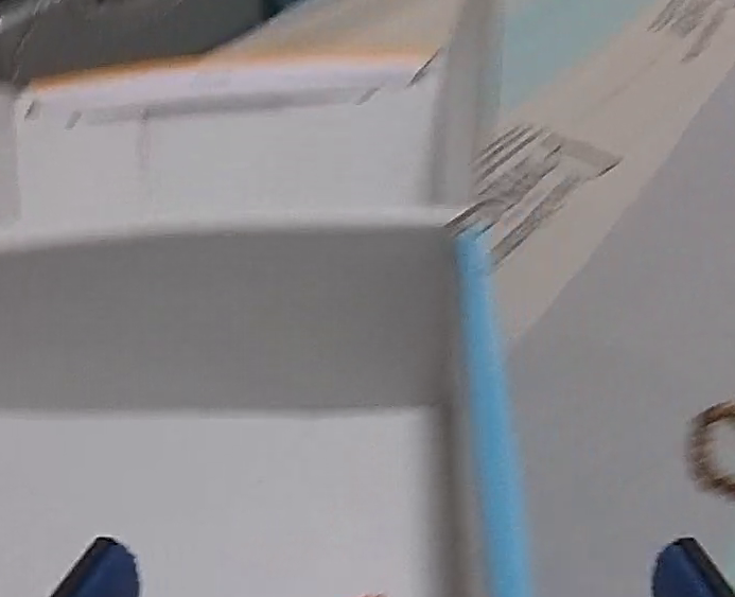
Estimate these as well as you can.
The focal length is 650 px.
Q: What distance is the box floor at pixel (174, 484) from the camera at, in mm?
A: 308 millimeters
